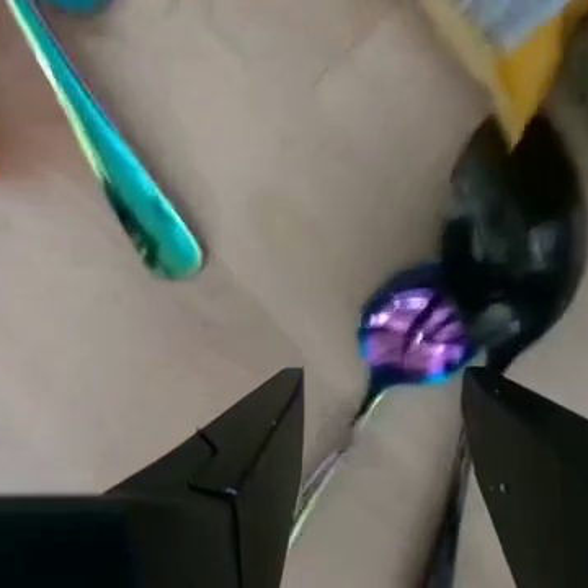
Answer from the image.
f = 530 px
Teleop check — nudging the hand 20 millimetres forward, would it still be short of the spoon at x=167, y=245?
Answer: yep
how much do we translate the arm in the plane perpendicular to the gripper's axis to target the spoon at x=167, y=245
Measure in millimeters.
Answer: left 55, then up 18
